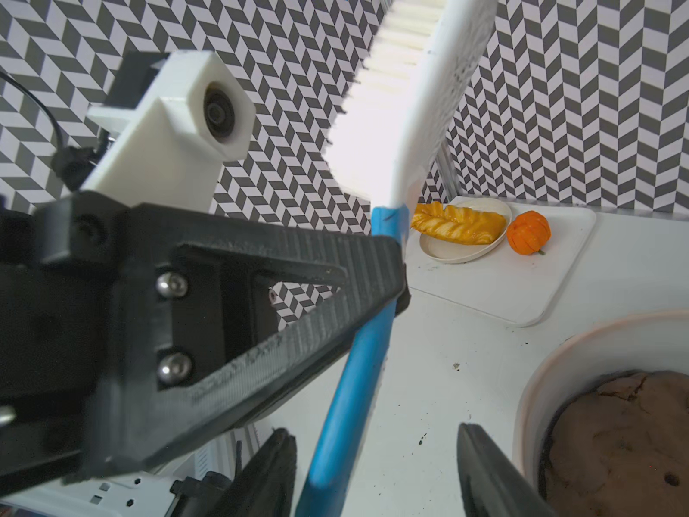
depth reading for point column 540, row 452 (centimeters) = 21.1
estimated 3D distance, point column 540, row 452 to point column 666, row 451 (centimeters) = 7.2
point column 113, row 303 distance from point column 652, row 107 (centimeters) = 61.0
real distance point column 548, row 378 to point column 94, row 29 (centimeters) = 65.5
